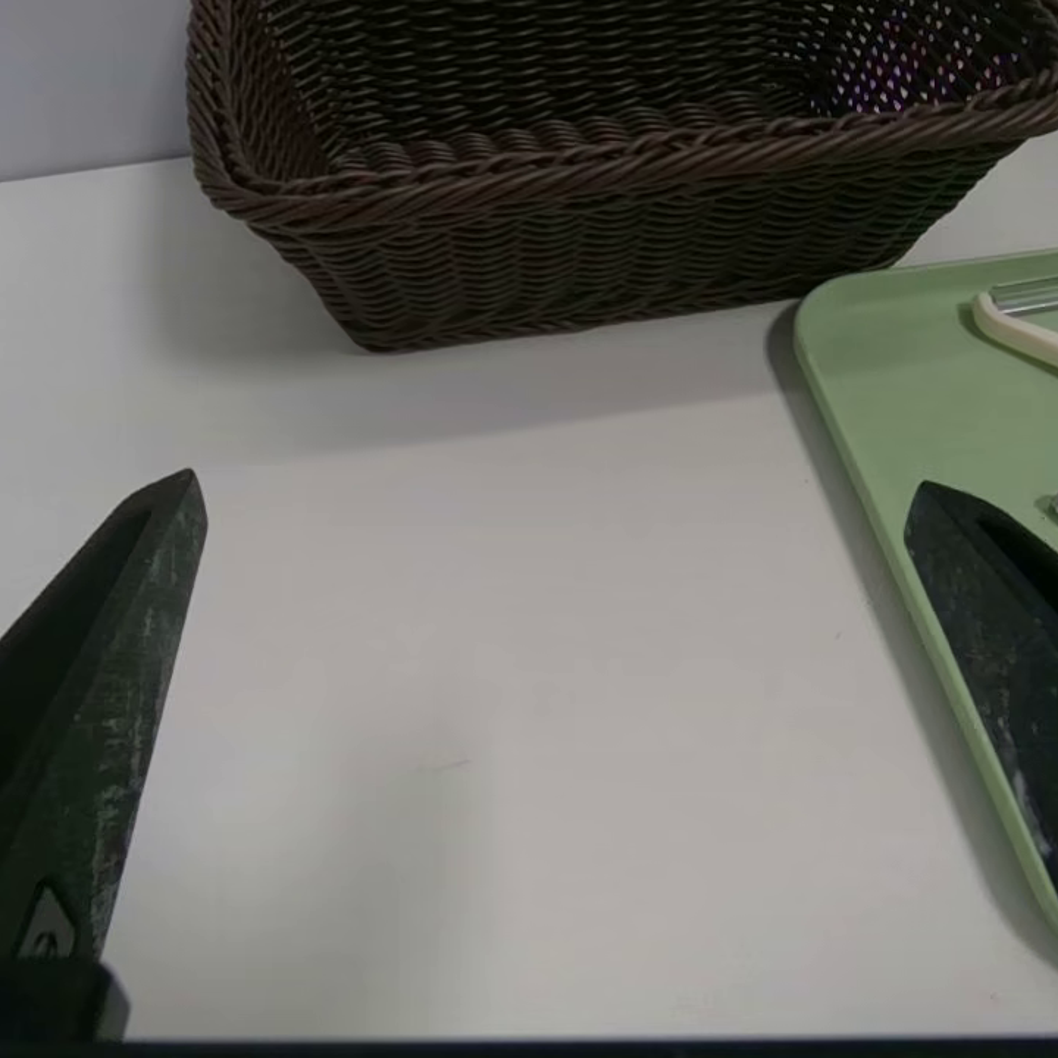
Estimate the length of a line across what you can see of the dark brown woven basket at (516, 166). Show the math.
Actual size ~ 26.3 cm
Opposite edges: (199, 175), (982, 175)
Size in the image = 982 - 199 = 783 px
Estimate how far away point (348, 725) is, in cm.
29.3
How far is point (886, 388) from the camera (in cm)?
35.4
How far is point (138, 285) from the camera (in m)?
0.42
